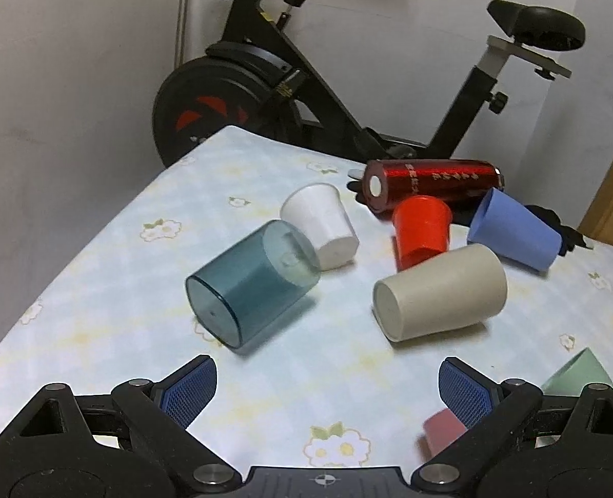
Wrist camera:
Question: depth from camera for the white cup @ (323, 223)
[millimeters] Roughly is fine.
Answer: Close to 355 mm.

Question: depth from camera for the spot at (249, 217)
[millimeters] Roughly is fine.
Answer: Close to 436 mm.

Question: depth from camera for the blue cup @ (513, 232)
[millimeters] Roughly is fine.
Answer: Close to 390 mm.

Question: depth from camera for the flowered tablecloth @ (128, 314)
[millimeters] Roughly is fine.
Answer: Close to 315 mm.

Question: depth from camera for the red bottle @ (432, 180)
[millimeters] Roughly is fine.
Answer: Close to 439 mm.

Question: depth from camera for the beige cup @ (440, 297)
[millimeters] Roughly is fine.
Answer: Close to 293 mm.

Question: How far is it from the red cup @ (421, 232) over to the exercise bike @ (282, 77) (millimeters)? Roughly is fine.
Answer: Estimated: 658 mm.

